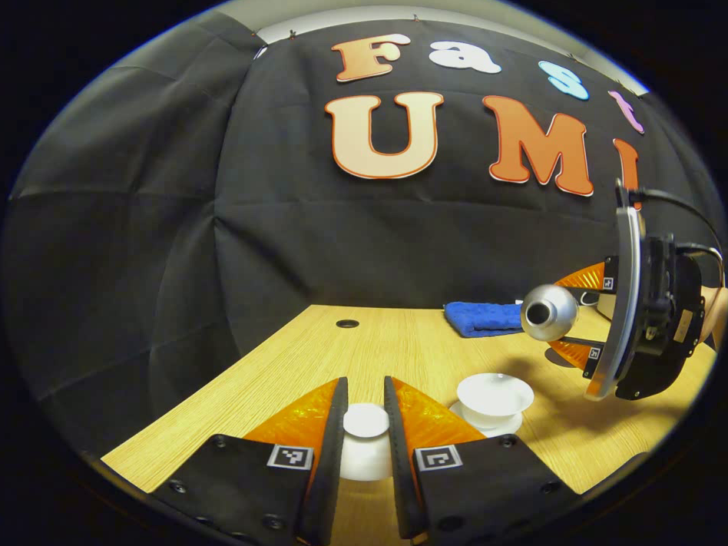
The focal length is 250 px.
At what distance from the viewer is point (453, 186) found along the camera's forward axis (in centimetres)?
55.7

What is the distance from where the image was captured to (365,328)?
1.781 feet

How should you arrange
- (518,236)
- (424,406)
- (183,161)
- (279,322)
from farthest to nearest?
(279,322) > (518,236) > (183,161) > (424,406)

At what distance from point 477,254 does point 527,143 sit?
0.39m

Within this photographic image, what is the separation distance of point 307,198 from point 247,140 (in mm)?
293

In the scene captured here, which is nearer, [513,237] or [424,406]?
[424,406]

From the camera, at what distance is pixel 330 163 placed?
586 millimetres

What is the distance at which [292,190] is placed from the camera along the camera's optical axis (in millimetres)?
605

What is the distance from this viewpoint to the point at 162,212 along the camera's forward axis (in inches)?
15.91

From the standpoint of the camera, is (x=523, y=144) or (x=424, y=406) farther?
(x=523, y=144)

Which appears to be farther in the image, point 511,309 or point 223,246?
point 223,246

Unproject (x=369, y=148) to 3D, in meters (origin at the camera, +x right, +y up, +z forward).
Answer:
(0.016, 0.367, 0.563)

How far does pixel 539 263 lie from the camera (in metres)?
0.57

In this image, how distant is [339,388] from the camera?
0.12 m

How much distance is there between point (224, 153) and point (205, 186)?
139 mm

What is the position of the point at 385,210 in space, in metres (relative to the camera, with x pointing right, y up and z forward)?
(0.053, 0.181, 0.601)

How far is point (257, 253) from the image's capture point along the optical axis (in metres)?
0.64

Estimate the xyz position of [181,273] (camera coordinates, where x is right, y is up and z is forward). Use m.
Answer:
(-0.440, 0.003, 0.476)

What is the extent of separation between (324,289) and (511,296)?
1.765 ft

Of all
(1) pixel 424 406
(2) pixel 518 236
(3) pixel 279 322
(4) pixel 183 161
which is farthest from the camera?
(3) pixel 279 322

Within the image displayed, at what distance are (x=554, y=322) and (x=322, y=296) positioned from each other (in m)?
0.58

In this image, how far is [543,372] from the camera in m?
0.29

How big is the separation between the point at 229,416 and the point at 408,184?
2.067 feet
